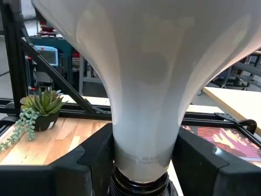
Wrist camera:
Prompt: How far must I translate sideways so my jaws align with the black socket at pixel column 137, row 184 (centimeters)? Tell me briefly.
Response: 0.4 centimetres to the left, more or less.

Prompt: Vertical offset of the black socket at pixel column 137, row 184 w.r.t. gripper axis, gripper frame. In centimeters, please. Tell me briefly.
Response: Looks like 1.8 centimetres down.

